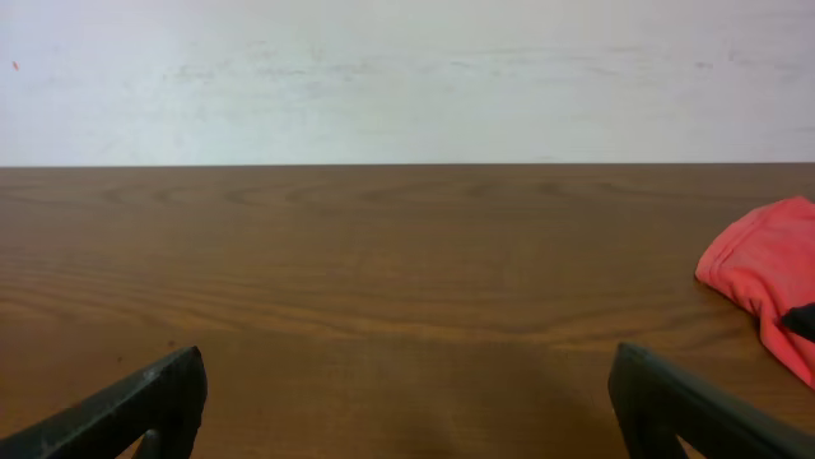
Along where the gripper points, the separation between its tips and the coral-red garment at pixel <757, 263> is 23.2 centimetres.
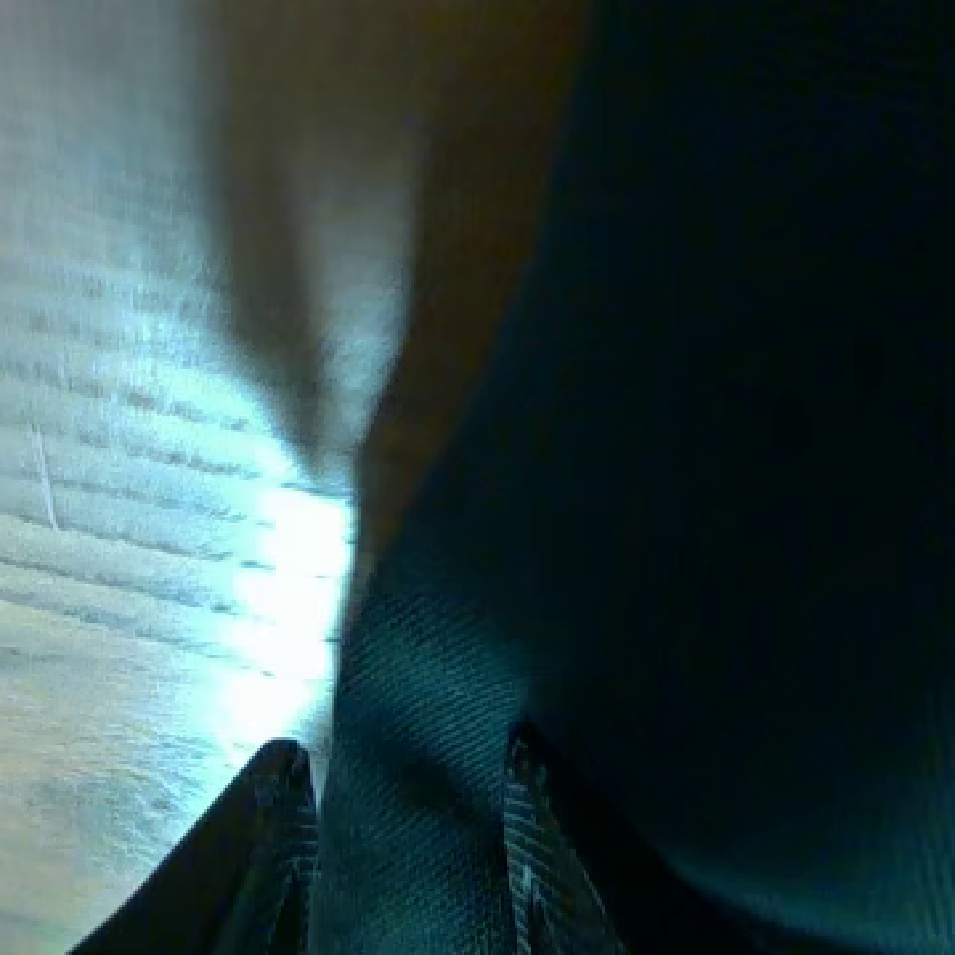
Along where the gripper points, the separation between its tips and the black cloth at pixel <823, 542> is 2.8 centimetres.
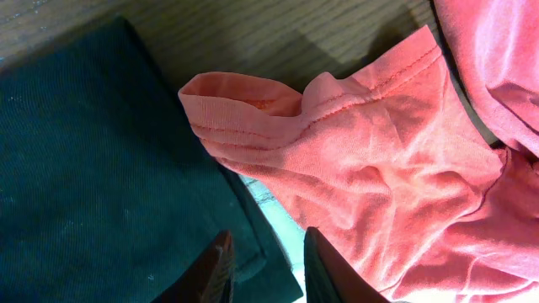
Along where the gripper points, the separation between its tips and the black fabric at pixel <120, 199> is 3.9 centimetres.
